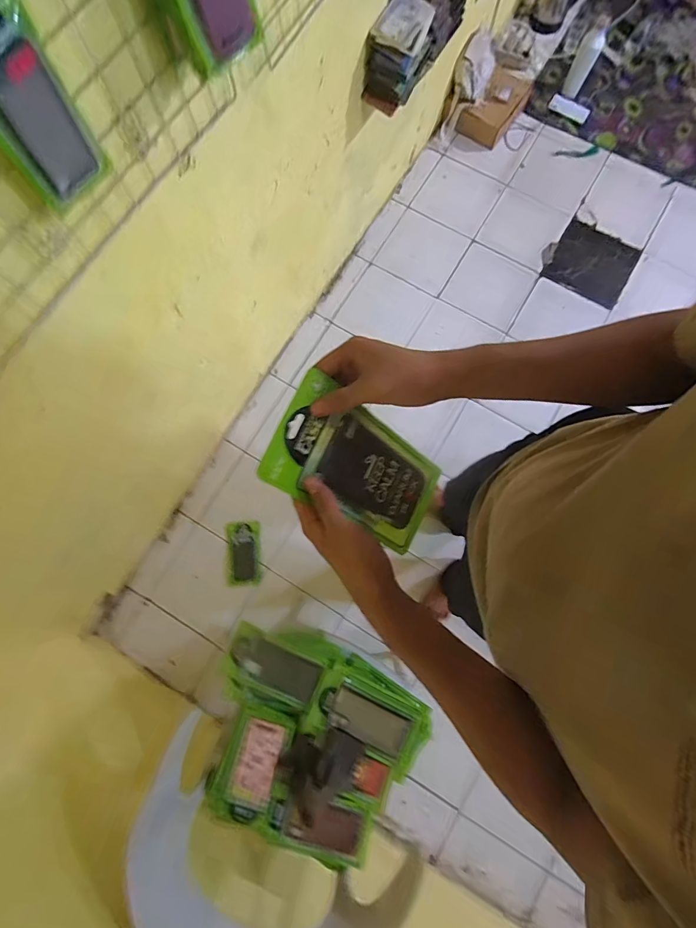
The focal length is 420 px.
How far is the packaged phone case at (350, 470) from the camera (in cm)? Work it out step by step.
Edges: (280, 420), (432, 501)
Actual size ≈ 17.4 cm
Size in the image = √((432 − 280)² + (501 − 420)²) = 172 px
Depth = focal length × actual size ÷ size in the image = 420 × 17.4 ÷ 172 = 42.5 cm
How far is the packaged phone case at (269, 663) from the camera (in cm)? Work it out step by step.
Edges: (229, 648), (316, 691)
Actual size ≈ 20.0 cm
Size in the image = √((316 − 229)² + (691 − 648)²) = 97 px
Depth = focal length × actual size ÷ size in the image = 420 × 20.0 ÷ 97 = 86.6 cm
